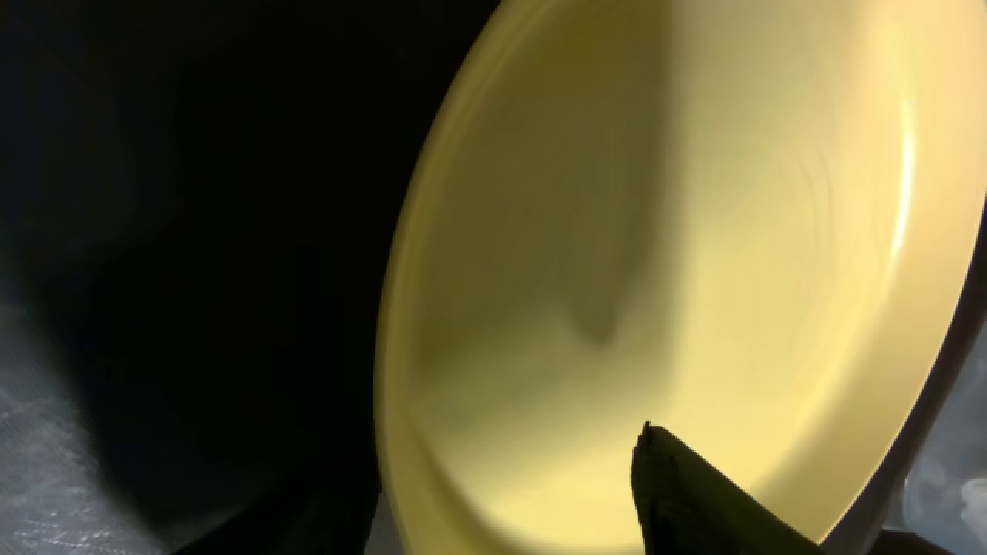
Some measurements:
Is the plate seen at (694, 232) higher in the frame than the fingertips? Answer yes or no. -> yes
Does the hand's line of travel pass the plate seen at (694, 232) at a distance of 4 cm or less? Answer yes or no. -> no
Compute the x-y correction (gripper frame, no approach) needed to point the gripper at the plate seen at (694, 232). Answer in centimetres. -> right 4.7 cm, up 3.0 cm
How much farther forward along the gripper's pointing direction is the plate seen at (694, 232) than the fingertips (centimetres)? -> 4.0 cm
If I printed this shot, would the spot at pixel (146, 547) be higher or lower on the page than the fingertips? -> lower
